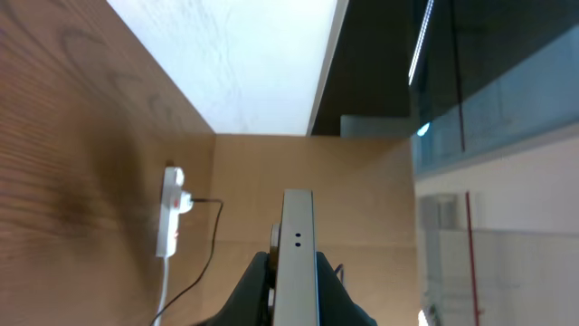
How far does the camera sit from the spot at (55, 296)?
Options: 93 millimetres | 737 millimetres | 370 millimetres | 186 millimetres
370 millimetres
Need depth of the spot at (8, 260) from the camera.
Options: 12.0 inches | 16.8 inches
12.0 inches
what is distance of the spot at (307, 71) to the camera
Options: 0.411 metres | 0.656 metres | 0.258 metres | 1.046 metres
0.656 metres
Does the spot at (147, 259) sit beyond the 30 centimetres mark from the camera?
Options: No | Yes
Yes
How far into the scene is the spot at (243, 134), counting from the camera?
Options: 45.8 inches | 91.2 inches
45.8 inches
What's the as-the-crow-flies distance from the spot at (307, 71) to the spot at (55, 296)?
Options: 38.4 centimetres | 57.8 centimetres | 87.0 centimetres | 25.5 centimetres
57.8 centimetres
